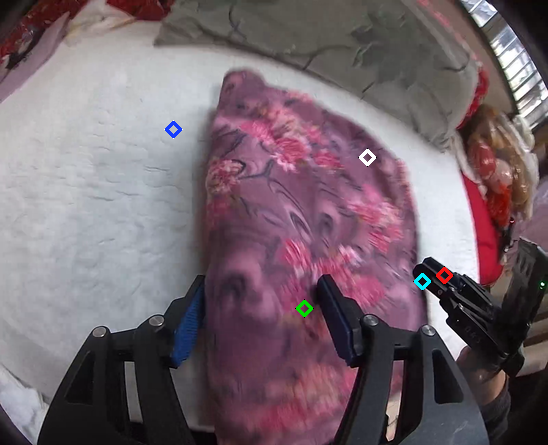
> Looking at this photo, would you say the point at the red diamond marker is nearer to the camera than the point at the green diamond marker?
Nope.
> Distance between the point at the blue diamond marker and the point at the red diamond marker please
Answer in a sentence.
It's about 0.276 m.
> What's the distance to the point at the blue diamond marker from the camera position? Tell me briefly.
Looks like 0.146 m.
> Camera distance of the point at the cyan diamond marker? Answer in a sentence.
Its depth is about 0.157 m.
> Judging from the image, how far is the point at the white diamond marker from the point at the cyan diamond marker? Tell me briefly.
Roughly 0.128 m in a straight line.
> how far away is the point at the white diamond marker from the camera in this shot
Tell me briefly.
Around 0.163 m.
